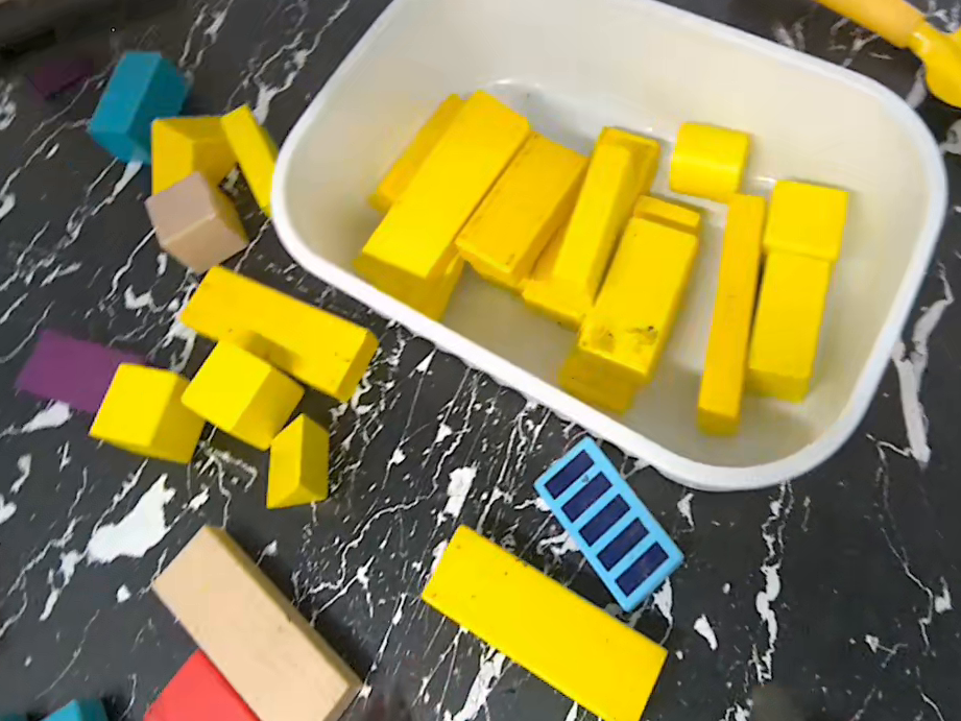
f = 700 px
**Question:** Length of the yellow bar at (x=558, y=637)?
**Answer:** 90 mm

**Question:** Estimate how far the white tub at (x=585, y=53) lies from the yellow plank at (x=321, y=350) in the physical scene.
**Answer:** 177 mm

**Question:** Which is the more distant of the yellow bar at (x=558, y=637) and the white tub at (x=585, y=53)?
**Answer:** the white tub

